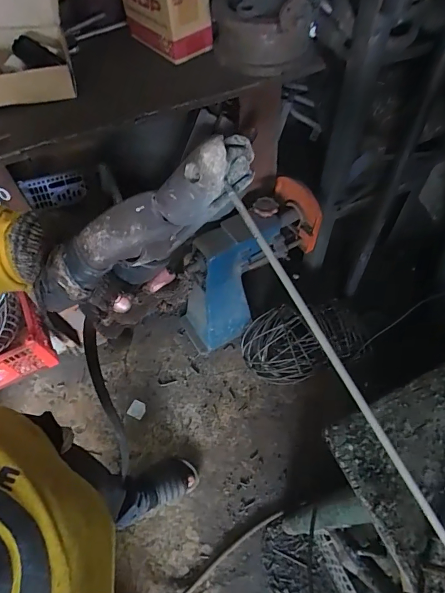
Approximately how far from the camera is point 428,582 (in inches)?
11.37

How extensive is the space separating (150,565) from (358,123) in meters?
1.274

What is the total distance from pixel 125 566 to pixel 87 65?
1309 millimetres

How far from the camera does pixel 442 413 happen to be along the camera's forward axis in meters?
0.347

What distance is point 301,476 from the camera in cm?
113.5

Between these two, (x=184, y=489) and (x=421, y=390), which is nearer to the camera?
(x=421, y=390)

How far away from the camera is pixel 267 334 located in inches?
50.27

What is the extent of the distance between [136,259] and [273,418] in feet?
3.568

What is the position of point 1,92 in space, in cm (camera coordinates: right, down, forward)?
(-44.3, -40.9, 81.2)

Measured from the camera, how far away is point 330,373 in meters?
1.214

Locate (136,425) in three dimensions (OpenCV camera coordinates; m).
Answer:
(-0.263, 0.391, 1.234)

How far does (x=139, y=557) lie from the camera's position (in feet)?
3.452

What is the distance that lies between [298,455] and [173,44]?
3.591 ft

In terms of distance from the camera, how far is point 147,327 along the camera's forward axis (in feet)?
4.547

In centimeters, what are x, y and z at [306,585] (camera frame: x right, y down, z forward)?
(20.8, 71.6, 100.6)

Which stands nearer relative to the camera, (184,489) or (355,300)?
(184,489)

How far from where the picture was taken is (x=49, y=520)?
25.3 cm

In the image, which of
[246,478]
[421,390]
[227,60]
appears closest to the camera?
[421,390]

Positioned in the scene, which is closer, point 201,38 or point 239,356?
point 201,38

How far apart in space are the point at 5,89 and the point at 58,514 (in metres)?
0.851

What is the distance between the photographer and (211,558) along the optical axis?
1049 mm

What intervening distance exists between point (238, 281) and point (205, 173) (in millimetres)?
993

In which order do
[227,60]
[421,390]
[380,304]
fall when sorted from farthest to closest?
[380,304] > [227,60] > [421,390]
